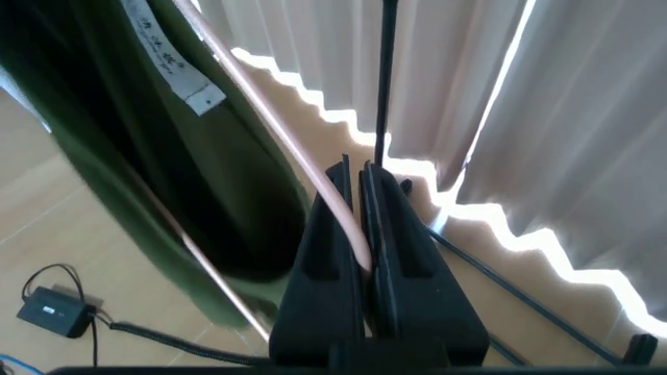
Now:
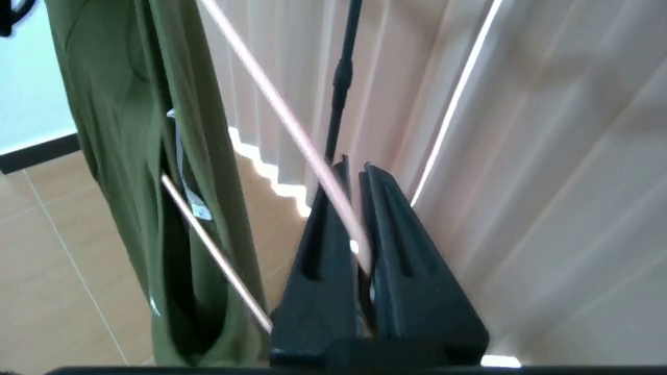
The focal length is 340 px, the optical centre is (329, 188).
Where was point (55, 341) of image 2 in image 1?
[150, 294]
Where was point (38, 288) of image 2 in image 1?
[123, 249]
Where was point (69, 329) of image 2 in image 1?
[158, 283]
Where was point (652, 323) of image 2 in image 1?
out of view
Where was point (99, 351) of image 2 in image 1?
[189, 300]
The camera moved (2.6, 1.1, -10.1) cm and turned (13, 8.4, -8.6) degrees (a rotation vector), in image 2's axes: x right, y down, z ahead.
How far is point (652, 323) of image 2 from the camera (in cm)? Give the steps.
Same point in image 1: out of view, so can't triangulate
Depth by eye ≈ 61.3 cm
